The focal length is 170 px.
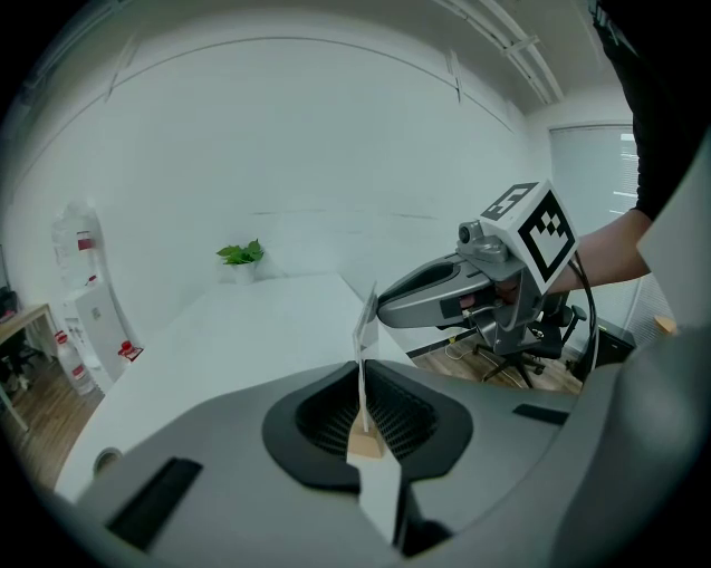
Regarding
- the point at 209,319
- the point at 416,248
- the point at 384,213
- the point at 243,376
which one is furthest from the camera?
the point at 416,248

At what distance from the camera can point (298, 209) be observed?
25.01 inches

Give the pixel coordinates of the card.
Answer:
(364, 333)

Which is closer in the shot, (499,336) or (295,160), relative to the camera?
(499,336)

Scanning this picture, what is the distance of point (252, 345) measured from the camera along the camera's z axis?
0.979 ft

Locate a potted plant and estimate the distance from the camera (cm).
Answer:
[243,257], 57.3 cm

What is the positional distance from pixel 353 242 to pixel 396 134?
0.562 meters

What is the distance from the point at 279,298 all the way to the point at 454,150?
113.9 centimetres

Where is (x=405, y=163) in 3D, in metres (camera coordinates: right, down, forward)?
(0.237, -0.569, 0.679)

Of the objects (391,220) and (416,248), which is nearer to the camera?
(391,220)

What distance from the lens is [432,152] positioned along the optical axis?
68.9cm

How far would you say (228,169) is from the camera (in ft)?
1.617

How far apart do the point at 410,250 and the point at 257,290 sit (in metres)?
0.721

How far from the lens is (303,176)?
1.954ft

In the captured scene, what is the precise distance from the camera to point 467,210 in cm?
85.7

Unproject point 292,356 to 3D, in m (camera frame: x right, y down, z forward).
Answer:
(-0.115, 0.135, 0.288)

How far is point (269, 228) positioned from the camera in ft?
2.059

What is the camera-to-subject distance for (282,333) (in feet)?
1.146

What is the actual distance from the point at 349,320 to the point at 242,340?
247 mm
